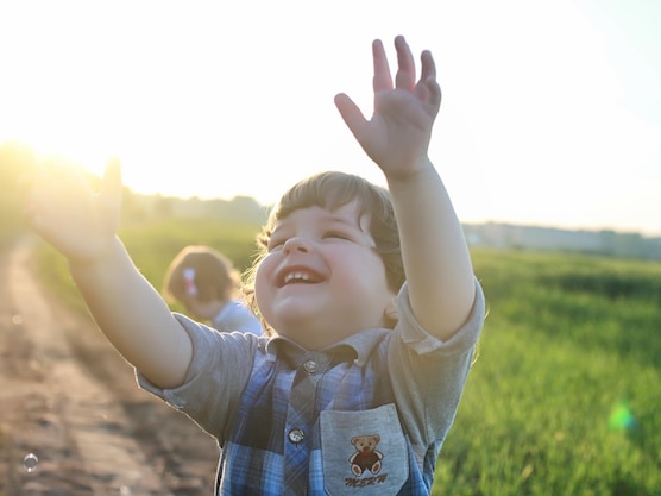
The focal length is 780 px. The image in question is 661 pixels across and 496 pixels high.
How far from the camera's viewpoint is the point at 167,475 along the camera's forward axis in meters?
5.14

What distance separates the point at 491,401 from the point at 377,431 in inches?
191

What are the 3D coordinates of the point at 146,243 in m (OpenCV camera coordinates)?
(-8.24, -0.21, 35.14)

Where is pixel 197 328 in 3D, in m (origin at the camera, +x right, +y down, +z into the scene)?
(-0.31, 0.19, 1.83)

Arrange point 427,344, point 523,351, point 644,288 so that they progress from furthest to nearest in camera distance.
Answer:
point 644,288 > point 523,351 > point 427,344

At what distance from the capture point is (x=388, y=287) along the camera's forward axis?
1.92 meters

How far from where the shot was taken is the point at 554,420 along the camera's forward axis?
18.9 feet

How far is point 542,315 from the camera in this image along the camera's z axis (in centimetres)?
1463

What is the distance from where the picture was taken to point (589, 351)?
10.7m

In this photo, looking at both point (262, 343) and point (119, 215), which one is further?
point (262, 343)

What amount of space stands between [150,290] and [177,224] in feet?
224

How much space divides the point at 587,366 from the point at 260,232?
7120 mm

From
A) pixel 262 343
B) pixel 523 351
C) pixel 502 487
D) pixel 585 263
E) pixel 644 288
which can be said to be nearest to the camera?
pixel 262 343

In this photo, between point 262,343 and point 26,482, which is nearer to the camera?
point 262,343

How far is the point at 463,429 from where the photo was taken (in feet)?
18.0

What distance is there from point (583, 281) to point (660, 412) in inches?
776

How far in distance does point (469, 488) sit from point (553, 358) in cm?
497

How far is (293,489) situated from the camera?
66.0 inches

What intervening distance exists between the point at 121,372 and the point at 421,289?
7.33 m

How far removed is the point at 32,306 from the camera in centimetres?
1404

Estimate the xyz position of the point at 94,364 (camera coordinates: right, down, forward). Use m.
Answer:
(-2.64, 1.31, 8.78)

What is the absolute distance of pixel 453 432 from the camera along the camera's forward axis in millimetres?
5412

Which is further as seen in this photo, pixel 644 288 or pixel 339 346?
pixel 644 288
